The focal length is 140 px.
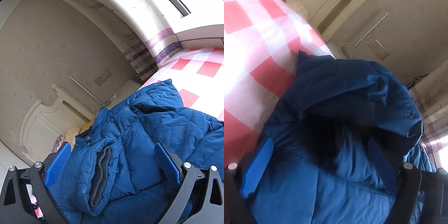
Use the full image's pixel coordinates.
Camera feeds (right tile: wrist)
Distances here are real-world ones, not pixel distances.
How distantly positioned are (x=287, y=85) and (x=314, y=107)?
3.14 inches

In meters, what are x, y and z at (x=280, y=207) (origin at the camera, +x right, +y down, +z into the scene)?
(-0.039, 0.073, 0.078)

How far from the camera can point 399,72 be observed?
3.524 feet

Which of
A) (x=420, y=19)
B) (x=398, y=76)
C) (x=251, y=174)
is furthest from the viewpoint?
(x=398, y=76)

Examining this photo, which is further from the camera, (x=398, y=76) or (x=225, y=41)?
(x=398, y=76)

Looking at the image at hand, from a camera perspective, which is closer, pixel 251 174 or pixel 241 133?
pixel 251 174

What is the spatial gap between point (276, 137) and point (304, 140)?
0.026 m

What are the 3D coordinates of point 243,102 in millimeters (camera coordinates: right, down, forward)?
(-94, -8, 117)

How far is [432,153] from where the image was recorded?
1.993 ft

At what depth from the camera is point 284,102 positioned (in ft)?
0.436

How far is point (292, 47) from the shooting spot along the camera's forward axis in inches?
9.00

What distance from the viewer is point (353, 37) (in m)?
0.920

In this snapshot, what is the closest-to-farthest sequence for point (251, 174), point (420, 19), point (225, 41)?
point (251, 174), point (225, 41), point (420, 19)

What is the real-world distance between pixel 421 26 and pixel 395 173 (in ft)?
3.926

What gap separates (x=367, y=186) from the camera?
155 millimetres

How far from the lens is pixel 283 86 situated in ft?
0.558

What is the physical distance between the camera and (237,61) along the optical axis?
0.115 metres

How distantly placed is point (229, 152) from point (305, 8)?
0.979 meters

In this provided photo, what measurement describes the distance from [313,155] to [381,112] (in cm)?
7.3

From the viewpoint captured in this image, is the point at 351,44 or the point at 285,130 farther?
the point at 351,44

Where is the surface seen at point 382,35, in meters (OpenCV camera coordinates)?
(0.372, -0.576, 0.884)

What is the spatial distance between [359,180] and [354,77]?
0.357 ft

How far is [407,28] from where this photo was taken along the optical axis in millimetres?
816
